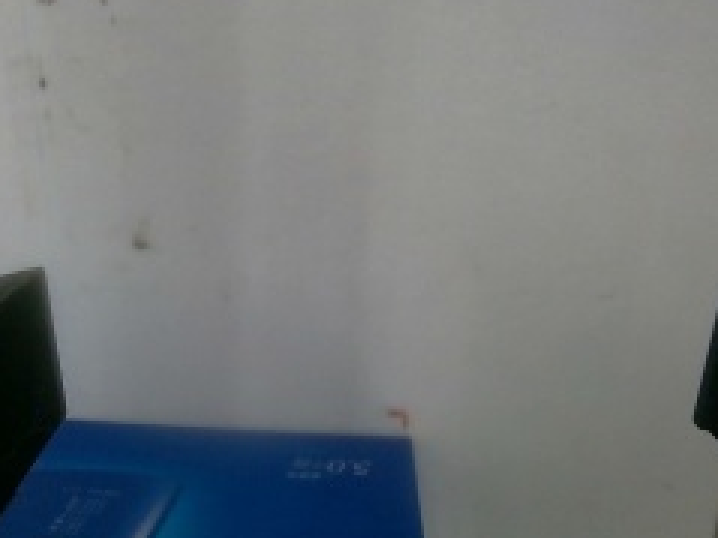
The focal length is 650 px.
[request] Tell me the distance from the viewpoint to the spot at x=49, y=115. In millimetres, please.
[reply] 260 millimetres
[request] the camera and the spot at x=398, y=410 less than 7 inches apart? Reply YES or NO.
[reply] NO
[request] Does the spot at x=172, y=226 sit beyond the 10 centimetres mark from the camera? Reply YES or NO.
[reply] YES
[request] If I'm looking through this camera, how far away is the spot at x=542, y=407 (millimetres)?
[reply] 293 millimetres
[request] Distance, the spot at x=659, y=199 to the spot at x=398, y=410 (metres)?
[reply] 0.139 metres
